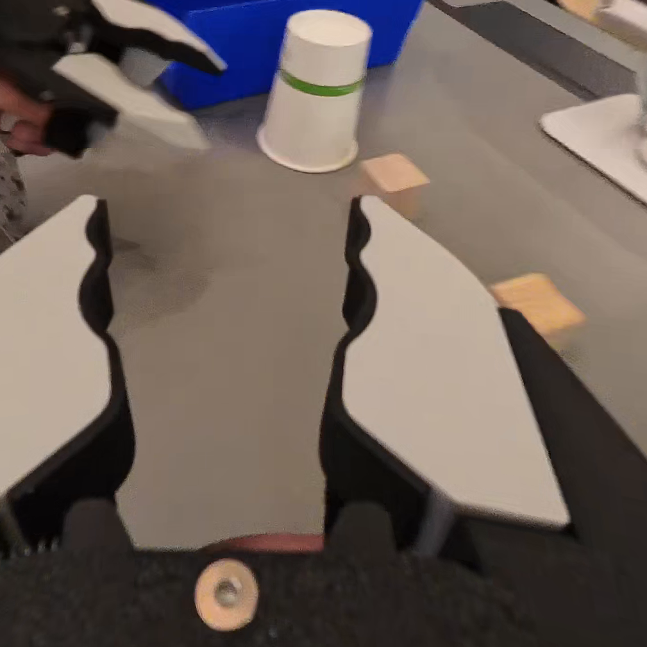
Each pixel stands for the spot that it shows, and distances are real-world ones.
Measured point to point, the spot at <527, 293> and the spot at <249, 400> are 0.18 meters apart.
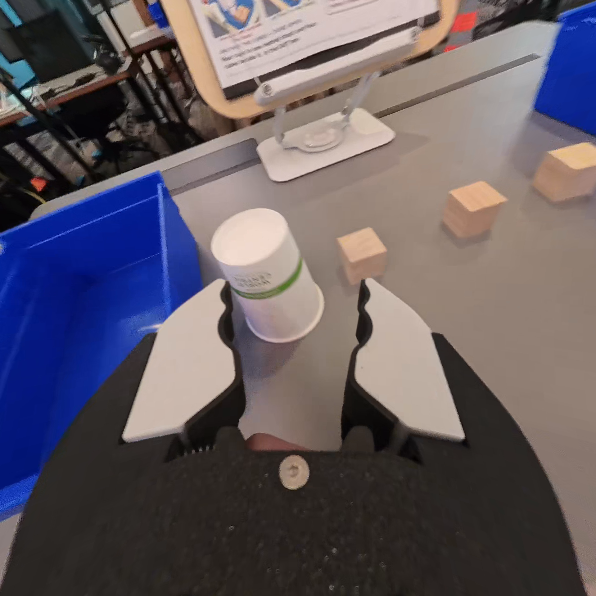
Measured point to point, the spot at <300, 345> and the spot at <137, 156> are 2.96 meters apart.
